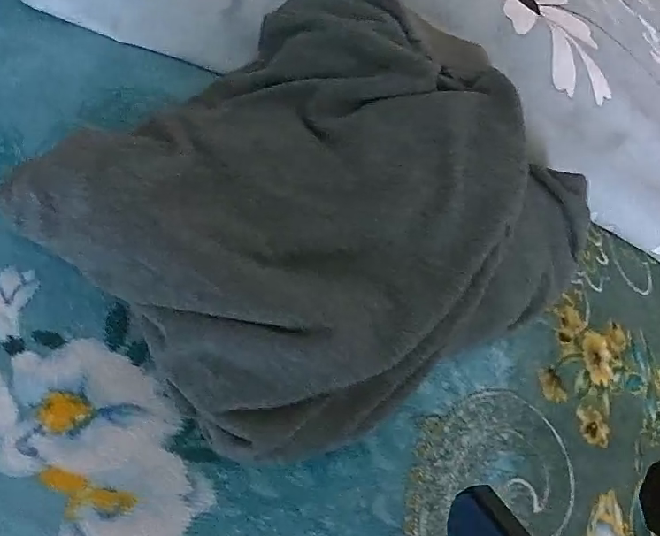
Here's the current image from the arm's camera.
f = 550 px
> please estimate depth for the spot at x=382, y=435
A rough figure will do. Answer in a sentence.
It's roughly 29cm from the lens.
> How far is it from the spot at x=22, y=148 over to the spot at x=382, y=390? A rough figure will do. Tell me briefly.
approx 24cm
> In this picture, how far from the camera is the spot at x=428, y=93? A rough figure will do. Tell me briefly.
Around 31cm.
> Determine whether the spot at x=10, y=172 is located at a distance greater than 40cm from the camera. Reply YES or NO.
NO.
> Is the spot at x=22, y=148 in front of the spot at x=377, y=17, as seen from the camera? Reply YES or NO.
YES.
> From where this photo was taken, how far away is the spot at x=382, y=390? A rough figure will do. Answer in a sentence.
It's about 27cm away.
